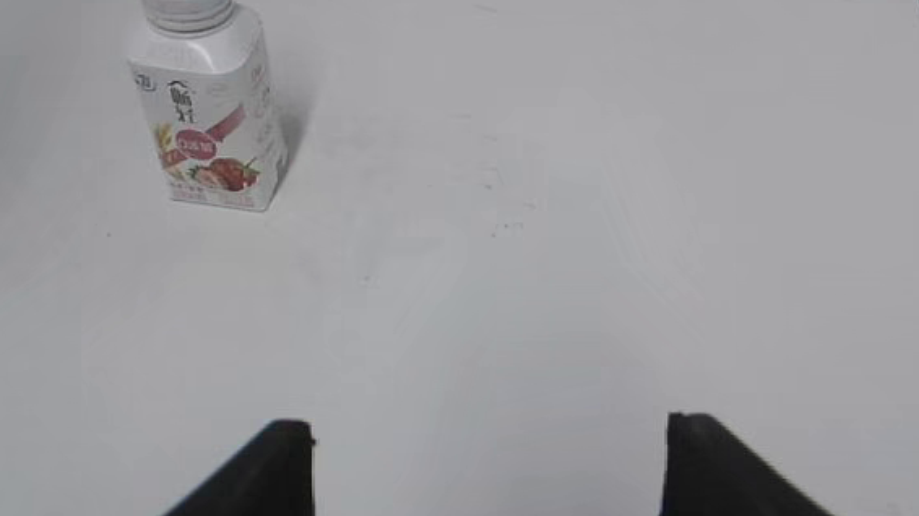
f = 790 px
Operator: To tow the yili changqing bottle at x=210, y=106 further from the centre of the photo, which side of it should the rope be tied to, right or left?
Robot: left
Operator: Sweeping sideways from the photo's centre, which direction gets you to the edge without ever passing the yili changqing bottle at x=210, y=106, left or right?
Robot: right
